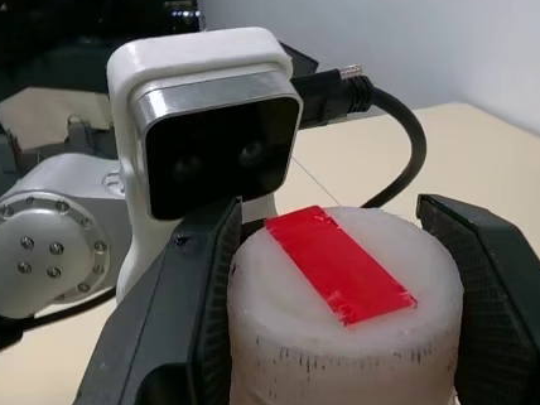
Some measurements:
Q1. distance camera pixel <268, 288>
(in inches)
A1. Estimated at 3.1 inches.

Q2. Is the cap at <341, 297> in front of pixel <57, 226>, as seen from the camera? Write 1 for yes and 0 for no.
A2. 1

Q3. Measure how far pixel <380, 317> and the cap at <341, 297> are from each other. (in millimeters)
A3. Approximately 7 millimeters.

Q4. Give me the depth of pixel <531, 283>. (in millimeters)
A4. Around 67 millimeters.

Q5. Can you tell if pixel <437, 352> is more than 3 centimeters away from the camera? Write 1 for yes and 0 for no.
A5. 1

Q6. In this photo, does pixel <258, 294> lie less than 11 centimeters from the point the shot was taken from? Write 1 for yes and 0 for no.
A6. 1

